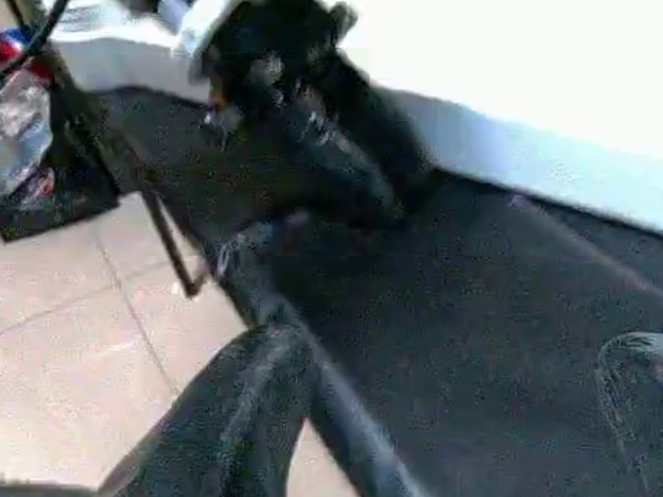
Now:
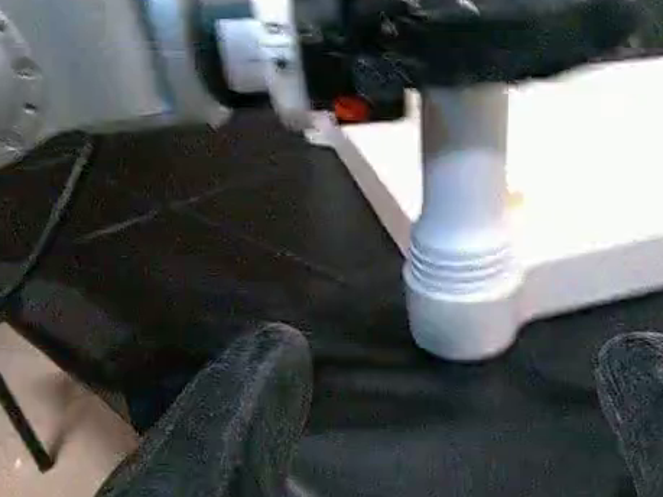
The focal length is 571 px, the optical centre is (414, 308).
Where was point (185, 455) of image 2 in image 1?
on the gripper
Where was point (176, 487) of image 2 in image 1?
on the gripper
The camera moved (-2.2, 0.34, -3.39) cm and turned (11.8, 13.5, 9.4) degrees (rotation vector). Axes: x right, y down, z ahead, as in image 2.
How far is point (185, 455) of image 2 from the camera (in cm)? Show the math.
In image 1: it moves with the camera, so can't triangulate
Depth ≈ 6.9 cm
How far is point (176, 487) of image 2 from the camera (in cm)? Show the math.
In image 1: it moves with the camera, so can't triangulate
Depth ≈ 6.5 cm
